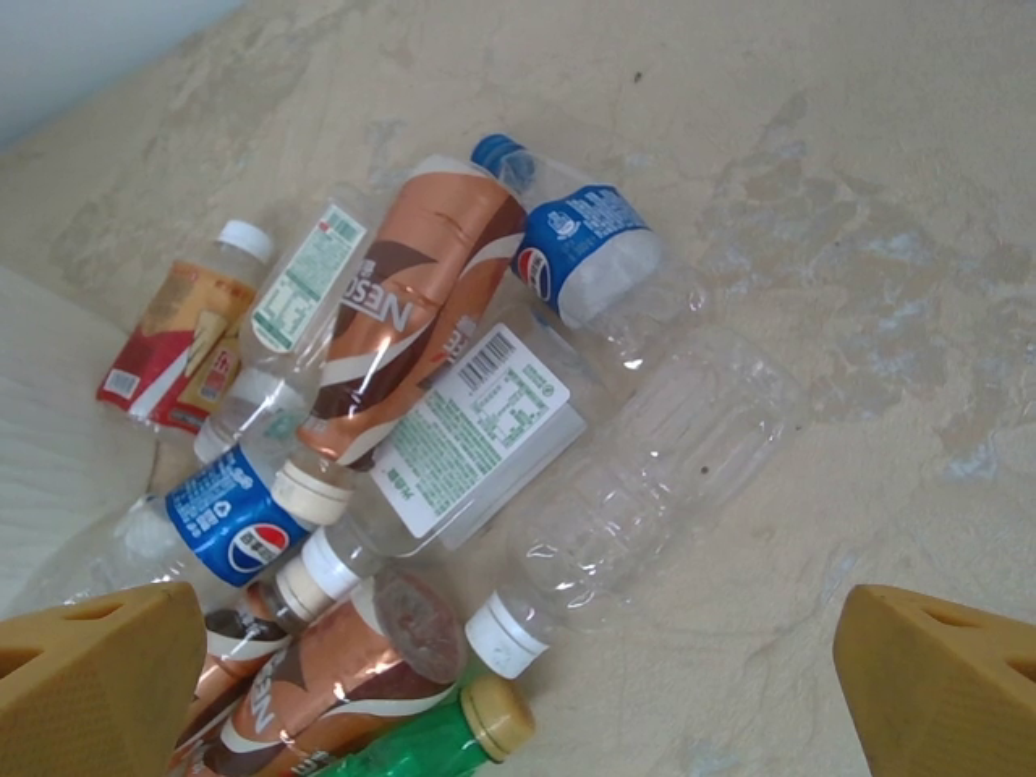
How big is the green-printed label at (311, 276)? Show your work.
Physical size: about 7.6 cm
Endpoints: (263, 342), (354, 220)
Size in the image = sqrt((354 - 263)^2 + (342 - 220)^2) = 152 px
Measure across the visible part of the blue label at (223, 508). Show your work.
Physical size: about 5.4 cm
Endpoints: (196, 474), (267, 564)
Size in the image = sqrt((267 - 196)^2 + (564 - 474)^2) = 115 px
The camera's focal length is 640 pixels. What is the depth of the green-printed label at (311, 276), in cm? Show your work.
Depth = focal length * physical size / size in the image = 640 * 7.6 / 152 = 32.0 cm
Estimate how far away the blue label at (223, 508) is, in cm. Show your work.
Depth = focal length * physical size / size in the image = 640 * 5.4 / 115 = 30.1 cm
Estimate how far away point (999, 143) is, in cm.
28.9
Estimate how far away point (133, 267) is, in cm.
45.2
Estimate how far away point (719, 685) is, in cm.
26.1
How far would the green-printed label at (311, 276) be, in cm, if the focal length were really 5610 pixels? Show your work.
Depth = focal length * physical size / size in the image = 5610 * 7.6 / 152 = 280.5 cm
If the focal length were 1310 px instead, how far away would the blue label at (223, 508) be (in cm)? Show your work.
Depth = focal length * physical size / size in the image = 1310 * 5.4 / 115 = 61.5 cm
